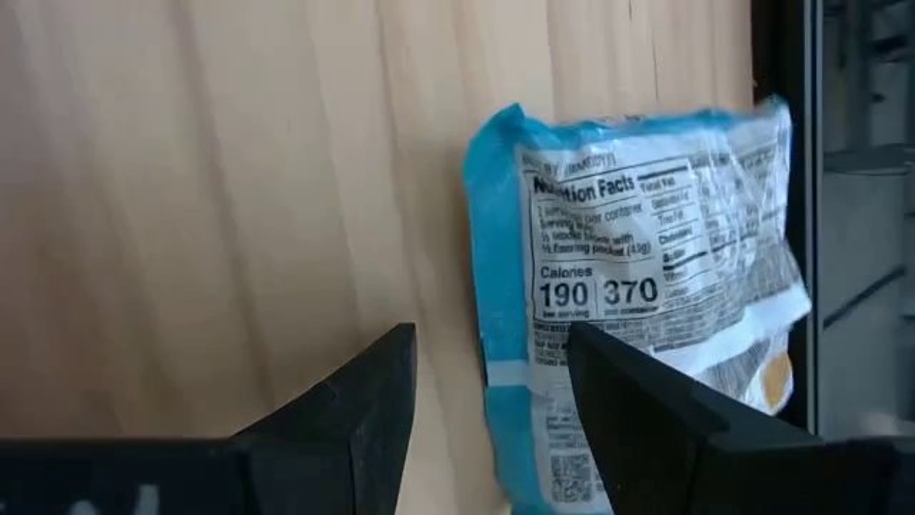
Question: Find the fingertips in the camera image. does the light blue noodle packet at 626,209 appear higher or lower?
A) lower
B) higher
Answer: B

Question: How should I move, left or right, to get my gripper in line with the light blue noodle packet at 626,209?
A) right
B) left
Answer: A

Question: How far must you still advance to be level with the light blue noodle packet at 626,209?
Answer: 7 millimetres

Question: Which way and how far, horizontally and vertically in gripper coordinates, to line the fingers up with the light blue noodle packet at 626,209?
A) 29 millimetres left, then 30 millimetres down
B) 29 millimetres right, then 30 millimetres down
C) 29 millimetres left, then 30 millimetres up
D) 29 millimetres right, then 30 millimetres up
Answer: D

